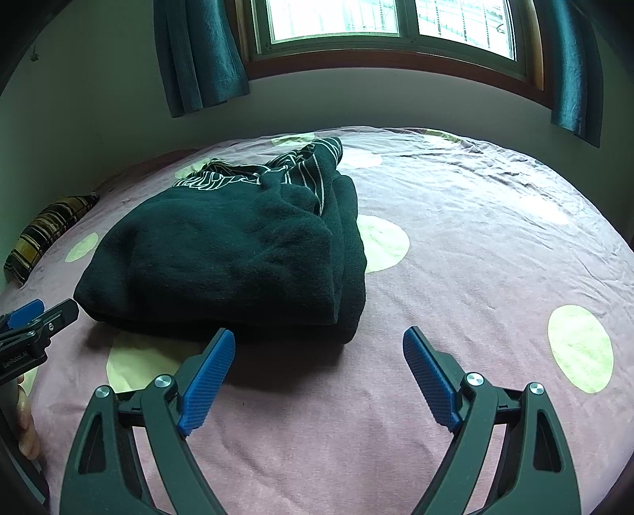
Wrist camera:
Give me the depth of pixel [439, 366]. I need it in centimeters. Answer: About 7.7 cm from the camera.
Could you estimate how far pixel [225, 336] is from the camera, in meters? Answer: Roughly 0.101 m from the viewpoint.
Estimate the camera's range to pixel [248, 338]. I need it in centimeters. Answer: Depth: 15.3 cm.
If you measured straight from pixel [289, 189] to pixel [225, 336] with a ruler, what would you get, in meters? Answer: 0.135 m
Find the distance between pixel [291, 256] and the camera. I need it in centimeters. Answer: 12.6 cm from the camera.
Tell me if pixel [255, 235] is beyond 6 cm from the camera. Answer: Yep.
